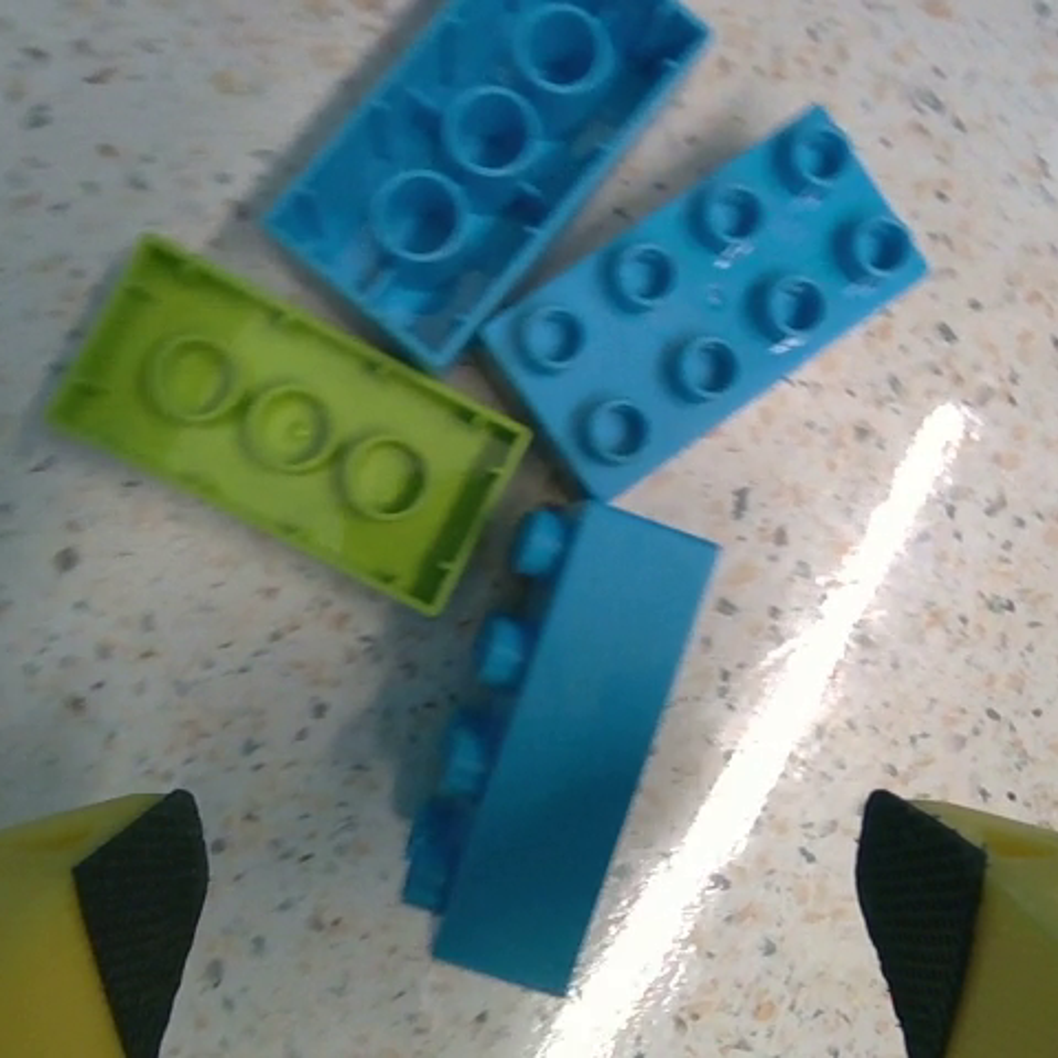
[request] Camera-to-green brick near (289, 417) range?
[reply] I'd estimate 130 millimetres.
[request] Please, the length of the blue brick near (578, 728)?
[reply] around 63 millimetres
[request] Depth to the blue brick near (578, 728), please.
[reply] Close to 112 millimetres.
